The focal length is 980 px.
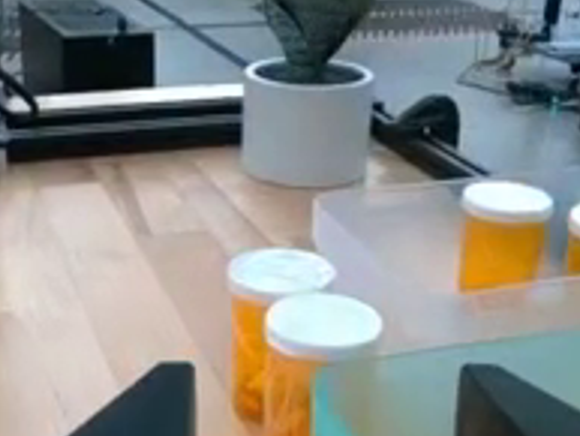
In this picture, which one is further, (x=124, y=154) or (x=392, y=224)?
(x=124, y=154)

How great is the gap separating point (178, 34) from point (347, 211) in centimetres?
372.3

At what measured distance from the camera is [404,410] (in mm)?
370

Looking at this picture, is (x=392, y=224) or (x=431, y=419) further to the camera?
(x=392, y=224)

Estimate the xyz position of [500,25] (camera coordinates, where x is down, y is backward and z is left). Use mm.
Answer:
(-889, -4589, -967)

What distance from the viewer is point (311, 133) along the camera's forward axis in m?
0.71

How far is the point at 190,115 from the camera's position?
33.34 inches

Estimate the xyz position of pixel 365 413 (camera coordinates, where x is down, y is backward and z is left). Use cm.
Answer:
(7.4, -36.3, -2.8)

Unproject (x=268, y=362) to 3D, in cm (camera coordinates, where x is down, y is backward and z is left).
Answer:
(5.7, -37.8, 0.9)

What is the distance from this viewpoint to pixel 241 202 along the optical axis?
710 mm

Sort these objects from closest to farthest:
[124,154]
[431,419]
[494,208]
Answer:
[431,419], [494,208], [124,154]

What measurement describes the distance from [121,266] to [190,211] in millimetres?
102

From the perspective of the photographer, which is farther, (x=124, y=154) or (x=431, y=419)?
(x=124, y=154)

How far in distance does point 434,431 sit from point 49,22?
2.48 m

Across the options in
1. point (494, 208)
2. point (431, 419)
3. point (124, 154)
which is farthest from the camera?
point (124, 154)

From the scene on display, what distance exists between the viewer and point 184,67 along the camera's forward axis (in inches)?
142.59

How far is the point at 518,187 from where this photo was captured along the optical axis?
0.52 metres

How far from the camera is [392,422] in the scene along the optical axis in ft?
1.21

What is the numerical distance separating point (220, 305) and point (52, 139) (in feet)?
0.92

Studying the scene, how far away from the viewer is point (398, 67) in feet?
14.39

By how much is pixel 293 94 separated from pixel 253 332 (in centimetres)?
32.0

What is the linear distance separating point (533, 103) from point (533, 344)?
12.683 feet

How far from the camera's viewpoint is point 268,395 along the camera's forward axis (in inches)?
15.37
